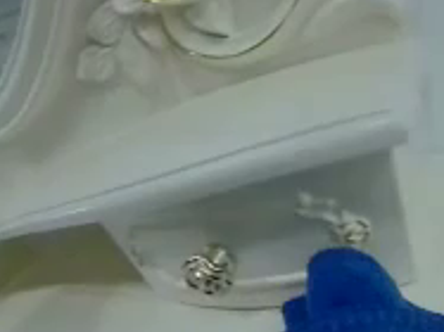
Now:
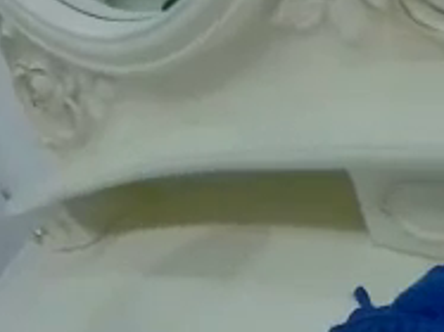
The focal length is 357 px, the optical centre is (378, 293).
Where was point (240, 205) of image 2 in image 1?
[87, 264]
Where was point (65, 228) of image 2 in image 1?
out of view
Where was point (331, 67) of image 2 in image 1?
[137, 114]
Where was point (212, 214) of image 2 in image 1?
[65, 275]
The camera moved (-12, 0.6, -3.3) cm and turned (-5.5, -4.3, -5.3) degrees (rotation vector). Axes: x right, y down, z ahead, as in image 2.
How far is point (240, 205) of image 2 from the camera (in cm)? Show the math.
Match in image 1: (87, 264)
Lens distortion: too large to triangulate
Estimated depth ≈ 35.0 cm
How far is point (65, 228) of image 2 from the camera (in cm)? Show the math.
Match in image 1: out of view, so can't triangulate
Estimated depth ≈ 37.8 cm
